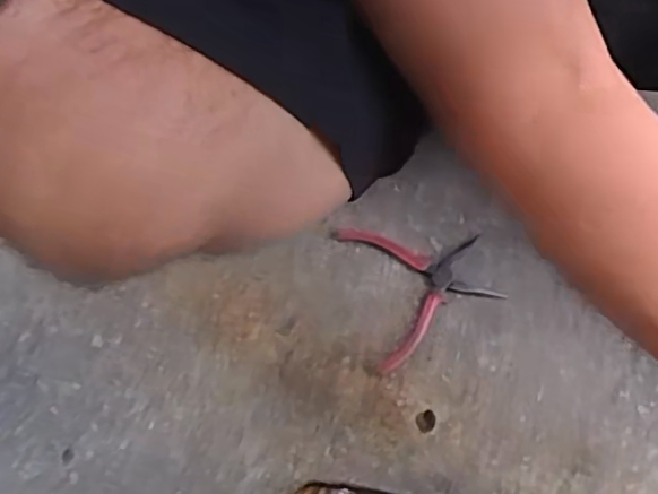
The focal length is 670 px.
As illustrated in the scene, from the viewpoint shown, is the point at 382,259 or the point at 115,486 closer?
the point at 115,486

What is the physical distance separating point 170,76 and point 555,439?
0.453 metres

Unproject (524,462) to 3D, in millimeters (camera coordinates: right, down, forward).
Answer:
(156, 172, 531)

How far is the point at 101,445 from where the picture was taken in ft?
1.788

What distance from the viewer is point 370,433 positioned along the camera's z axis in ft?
1.782

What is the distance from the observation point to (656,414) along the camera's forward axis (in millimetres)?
544

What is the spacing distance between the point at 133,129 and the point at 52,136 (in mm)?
24

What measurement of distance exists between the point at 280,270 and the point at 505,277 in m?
0.202

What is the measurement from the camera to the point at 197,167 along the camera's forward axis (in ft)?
0.727

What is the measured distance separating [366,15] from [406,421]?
0.378m

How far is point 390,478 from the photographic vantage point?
1.731 feet

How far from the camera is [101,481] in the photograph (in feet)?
1.754

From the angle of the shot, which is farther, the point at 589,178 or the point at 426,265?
the point at 426,265

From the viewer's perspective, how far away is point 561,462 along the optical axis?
1.742 ft

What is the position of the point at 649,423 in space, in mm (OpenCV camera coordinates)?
(263, 145, 541)

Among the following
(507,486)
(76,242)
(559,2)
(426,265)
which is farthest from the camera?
(426,265)

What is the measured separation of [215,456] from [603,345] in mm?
338

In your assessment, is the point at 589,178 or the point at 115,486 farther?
the point at 115,486

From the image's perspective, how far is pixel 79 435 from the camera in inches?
21.80

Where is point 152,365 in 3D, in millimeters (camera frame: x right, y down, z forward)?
(-149, 100, 571)

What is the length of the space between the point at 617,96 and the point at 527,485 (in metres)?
0.353

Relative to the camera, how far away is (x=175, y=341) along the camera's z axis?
22.76 inches

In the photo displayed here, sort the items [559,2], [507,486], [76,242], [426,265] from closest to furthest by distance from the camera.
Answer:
[76,242], [559,2], [507,486], [426,265]
